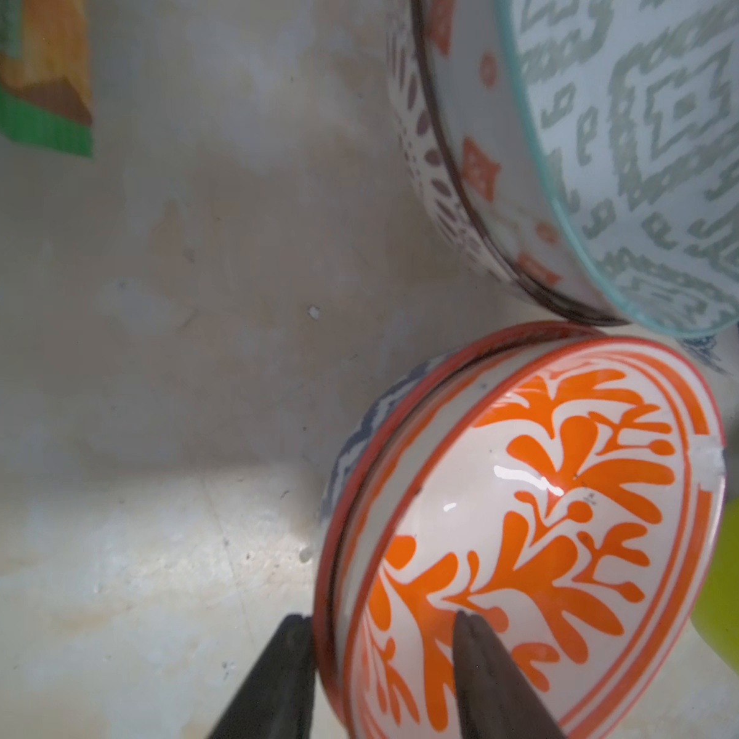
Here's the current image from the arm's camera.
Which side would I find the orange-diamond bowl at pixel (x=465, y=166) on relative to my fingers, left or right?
Right.
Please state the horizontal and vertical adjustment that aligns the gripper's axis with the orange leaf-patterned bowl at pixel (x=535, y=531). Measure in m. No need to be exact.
Right by 0.06 m, then down by 0.02 m.
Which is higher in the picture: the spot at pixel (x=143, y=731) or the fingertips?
The fingertips.
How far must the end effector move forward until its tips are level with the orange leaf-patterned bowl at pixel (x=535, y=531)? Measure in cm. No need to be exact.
5 cm.
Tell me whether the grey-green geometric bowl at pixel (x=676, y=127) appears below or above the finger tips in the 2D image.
Above.
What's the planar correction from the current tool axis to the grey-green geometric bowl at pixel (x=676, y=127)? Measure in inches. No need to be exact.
Right by 4 in, then up by 4 in.
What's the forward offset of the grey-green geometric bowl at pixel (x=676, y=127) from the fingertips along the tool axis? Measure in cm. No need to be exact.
8 cm.
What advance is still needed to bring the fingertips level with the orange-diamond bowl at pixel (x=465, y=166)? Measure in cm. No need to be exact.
2 cm.
